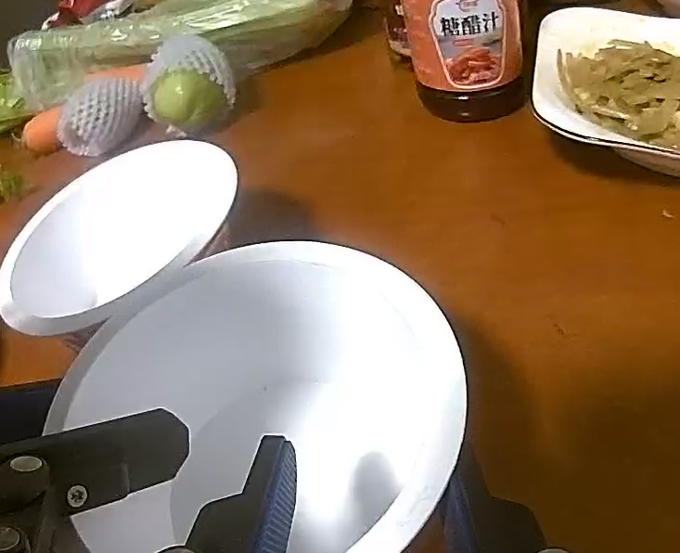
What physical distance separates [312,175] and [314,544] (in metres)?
0.198

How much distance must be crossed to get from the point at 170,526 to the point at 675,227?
0.218 meters

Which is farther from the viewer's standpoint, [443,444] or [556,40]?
[556,40]

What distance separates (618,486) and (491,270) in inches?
3.89

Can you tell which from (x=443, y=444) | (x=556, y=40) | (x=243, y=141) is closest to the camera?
(x=443, y=444)

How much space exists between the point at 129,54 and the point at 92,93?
47 millimetres

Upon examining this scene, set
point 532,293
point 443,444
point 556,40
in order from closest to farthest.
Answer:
point 443,444 < point 532,293 < point 556,40

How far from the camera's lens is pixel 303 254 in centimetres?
16.1

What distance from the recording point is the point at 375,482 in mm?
143

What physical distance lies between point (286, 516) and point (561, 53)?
0.923 ft

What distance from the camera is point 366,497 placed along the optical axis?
14.2 cm

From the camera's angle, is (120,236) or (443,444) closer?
(443,444)

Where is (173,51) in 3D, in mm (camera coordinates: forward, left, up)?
(334, 106, 143)

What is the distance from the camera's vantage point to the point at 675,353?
0.170m

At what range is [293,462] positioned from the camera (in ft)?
0.395

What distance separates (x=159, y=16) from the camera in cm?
37.1

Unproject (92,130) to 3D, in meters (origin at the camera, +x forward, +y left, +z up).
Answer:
(0.355, 0.168, 0.100)

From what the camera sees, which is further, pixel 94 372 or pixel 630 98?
pixel 630 98

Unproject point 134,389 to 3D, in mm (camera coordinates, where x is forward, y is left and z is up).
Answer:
(158, 60, -32)

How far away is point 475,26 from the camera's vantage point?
0.832ft

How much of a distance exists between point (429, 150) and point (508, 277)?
0.099 m

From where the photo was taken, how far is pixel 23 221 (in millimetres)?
348

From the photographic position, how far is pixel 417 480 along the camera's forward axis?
10.2 cm
